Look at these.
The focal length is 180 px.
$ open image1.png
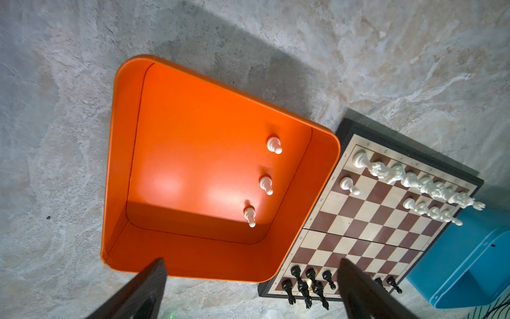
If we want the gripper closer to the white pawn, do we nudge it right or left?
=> right
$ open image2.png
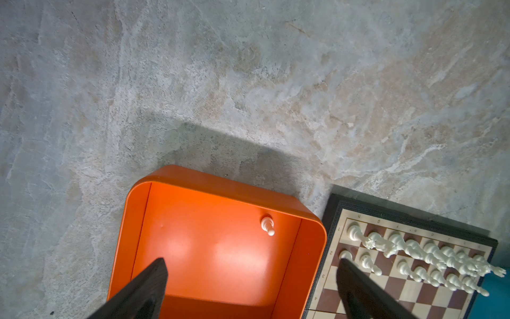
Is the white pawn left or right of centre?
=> right
